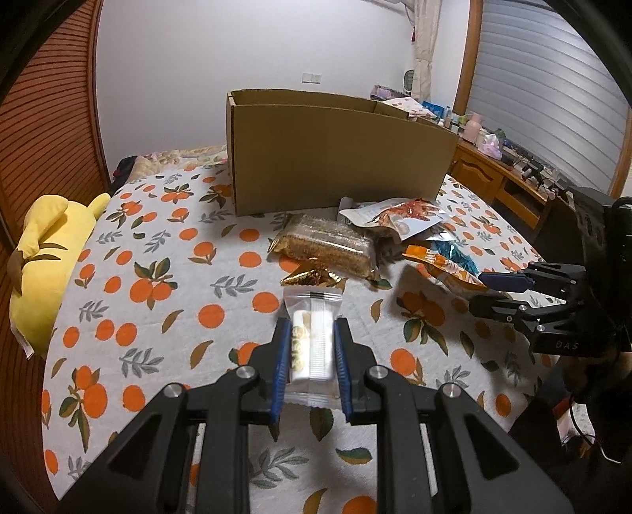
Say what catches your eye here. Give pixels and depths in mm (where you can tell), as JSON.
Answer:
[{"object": "tablecloth", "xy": [158, 245], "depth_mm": 210}, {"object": "long brown cracker pack", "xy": [328, 247], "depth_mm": 207}, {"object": "small clear snack pack", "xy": [312, 336]}, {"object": "gold wrapper", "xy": [312, 278], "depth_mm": 191}, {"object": "yellow plush toy", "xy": [47, 253]}, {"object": "big cardboard box", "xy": [336, 158], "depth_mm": 245}]

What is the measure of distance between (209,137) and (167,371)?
210.9 centimetres

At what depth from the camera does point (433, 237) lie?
255 millimetres

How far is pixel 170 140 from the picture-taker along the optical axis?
158.4cm

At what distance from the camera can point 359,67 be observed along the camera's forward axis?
1.686 m

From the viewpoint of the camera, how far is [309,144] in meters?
0.223

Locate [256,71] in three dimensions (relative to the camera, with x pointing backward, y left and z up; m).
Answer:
(-1.473, 0.464, 1.537)

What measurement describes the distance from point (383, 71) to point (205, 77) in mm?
1639

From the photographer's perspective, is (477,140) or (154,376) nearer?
(154,376)

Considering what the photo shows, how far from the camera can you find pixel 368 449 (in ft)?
0.358

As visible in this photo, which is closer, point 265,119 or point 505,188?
point 265,119

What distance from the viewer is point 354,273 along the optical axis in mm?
211

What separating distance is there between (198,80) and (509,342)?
2.195 metres

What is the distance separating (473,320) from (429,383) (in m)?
0.087

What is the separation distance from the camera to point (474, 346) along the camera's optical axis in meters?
0.167

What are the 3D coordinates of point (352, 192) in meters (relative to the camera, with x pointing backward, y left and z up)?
(-0.288, -0.047, 0.086)

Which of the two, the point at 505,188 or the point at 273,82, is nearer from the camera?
the point at 505,188

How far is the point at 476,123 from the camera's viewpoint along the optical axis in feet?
4.070
